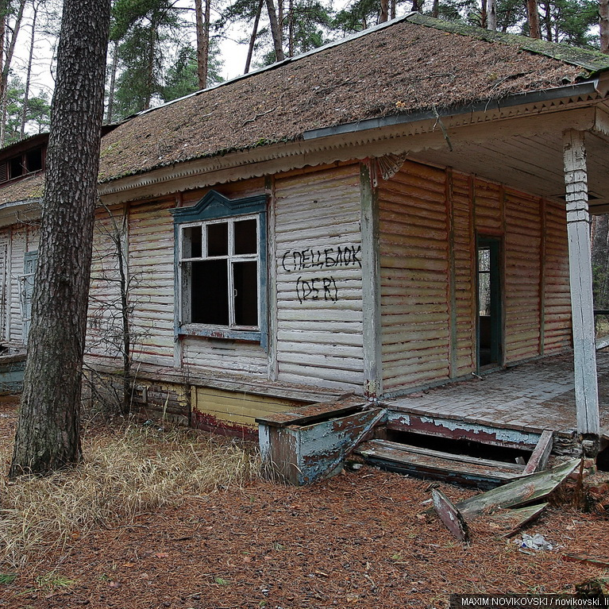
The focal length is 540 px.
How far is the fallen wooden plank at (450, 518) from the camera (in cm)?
372.9
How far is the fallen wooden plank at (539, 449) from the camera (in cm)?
440.2
